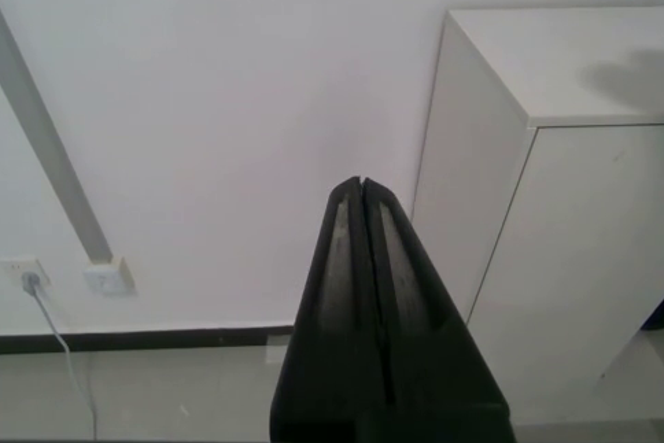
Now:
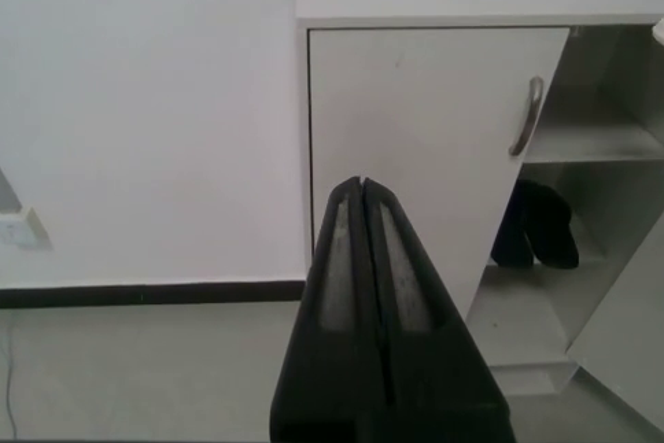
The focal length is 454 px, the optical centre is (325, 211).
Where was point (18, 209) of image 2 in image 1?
[109, 259]
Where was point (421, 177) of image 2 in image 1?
[603, 259]
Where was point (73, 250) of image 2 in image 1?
[160, 296]
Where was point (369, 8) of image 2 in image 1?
[603, 106]
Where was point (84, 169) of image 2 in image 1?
[185, 221]
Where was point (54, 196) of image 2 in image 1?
[149, 247]
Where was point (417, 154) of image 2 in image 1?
[607, 239]
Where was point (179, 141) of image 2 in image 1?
[287, 193]
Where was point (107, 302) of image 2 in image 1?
[188, 344]
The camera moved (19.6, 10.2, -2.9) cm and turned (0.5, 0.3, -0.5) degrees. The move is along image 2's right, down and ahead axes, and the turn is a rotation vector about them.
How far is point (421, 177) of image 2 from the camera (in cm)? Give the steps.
In image 1: (603, 259)
Lens distortion: small
With the camera's turn undone = (603, 259) rotated by (-0.5, -0.3, 0.5) degrees = (600, 265)
Parallax in x = 600 - 421 = 179 px
Pixels from centre = 600 - 325 = 275 px
Depth = (focal length * move right - pixels from centre * move ahead) / parallax = (454 * 19.6 - 275 * (-2.9)) / 179 = (8898.4 - (-797.5)) / 179 = 9695.9 / 179 = 54.2 cm
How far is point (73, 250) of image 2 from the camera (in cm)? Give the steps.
In image 1: (160, 296)
Lens distortion: small
With the camera's turn undone = (160, 296) rotated by (-0.5, -0.3, 0.5) degrees = (156, 299)
Parallax in x = 156 - 73 = 83 px
Pixels from centre = 156 - 325 = -169 px
Depth = (focal length * move right - pixels from centre * move ahead) / parallax = (454 * 19.6 - (-169) * (-2.9)) / 83 = (8898.4 - 490.1) / 83 = 8408.3 / 83 = 101.3 cm
